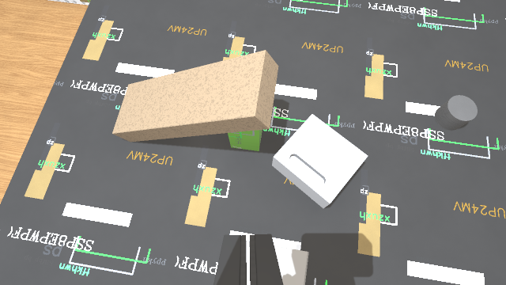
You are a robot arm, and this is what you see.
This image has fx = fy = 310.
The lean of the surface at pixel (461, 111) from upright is 90 degrees.
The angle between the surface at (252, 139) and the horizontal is 90 degrees.
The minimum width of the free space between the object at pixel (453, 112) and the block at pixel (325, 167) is 12 cm.
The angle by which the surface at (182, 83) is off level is 30 degrees.
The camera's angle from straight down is 20 degrees.
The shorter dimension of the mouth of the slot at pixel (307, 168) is 1 cm.
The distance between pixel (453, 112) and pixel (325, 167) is 17 cm.
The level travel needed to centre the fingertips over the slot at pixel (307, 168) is 10 cm.
